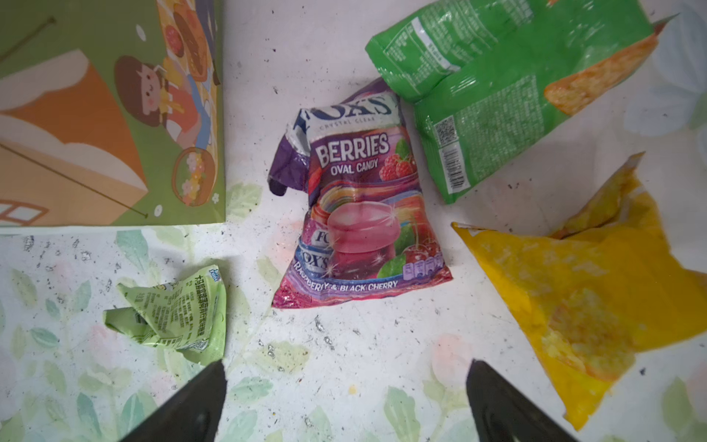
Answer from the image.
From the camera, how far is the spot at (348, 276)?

15.7 cm

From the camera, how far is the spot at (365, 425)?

21.7 cm

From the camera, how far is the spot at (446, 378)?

20.5 cm

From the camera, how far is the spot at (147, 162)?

14.2 cm

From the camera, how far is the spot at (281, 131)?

21.3 cm

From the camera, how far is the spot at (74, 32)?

10.0 cm

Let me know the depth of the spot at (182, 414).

6.9 cm

